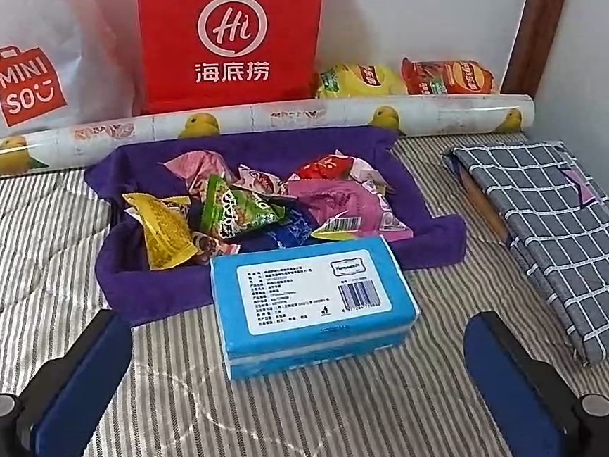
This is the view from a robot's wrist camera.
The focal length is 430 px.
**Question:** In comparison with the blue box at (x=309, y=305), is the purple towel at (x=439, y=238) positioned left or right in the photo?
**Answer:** right

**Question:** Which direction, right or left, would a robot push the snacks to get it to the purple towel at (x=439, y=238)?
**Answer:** right

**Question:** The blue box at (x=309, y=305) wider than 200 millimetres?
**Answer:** no

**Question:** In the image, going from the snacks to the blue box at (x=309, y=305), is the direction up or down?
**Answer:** down

